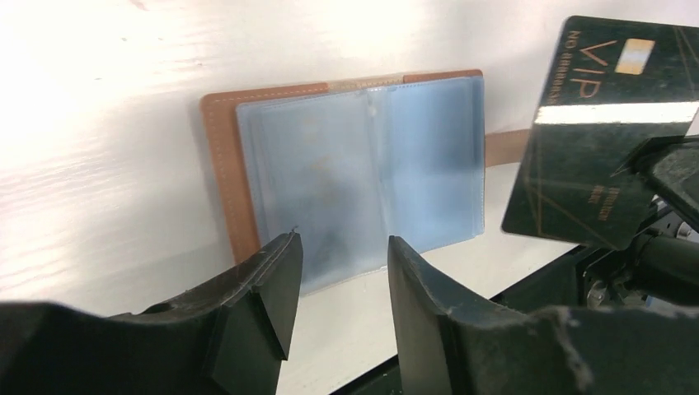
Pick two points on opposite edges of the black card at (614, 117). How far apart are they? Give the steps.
Real size ≈ 8.4 cm
Edge pixels: (576, 243), (643, 22)
Apparent size = √((643 - 576)² + (243 - 22)²) = 231 px
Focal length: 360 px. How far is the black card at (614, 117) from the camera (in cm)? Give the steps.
Depth = focal length · real size / apparent size = 360 · 8.4 / 231 = 13.1 cm
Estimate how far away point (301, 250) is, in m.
0.162
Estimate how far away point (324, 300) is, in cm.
19.8
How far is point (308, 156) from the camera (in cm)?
17.0
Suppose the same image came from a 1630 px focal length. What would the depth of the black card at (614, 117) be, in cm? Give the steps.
Depth = focal length · real size / apparent size = 1630 · 8.4 / 231 = 59.3 cm
